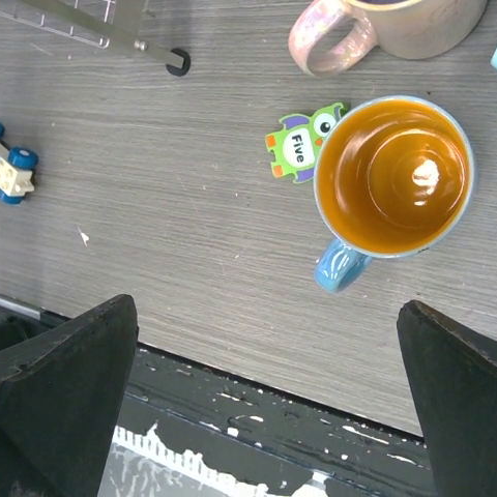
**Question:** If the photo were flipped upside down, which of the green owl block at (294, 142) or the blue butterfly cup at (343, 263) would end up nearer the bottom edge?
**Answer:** The green owl block.

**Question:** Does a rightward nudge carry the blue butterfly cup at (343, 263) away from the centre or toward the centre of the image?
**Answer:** Away from the centre.

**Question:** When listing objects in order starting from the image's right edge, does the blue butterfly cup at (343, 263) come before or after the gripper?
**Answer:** Before.

